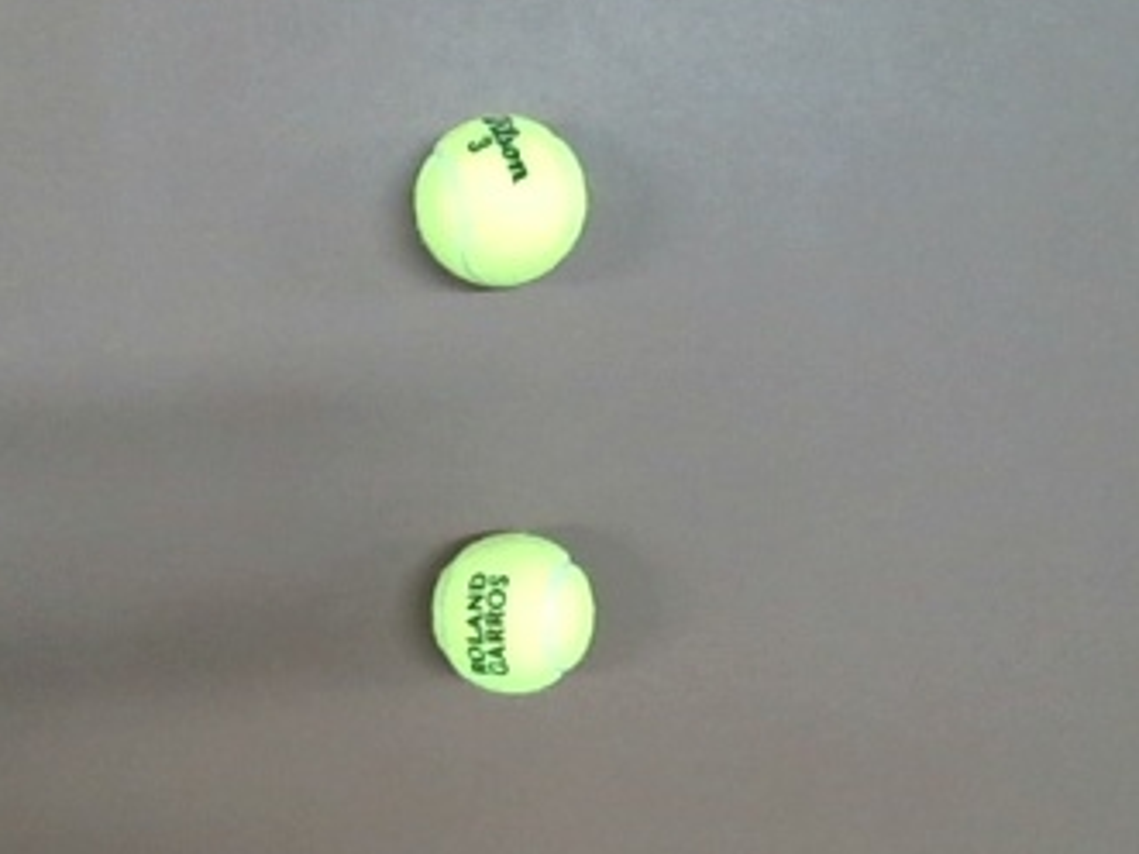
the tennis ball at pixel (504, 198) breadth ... 6.7 cm
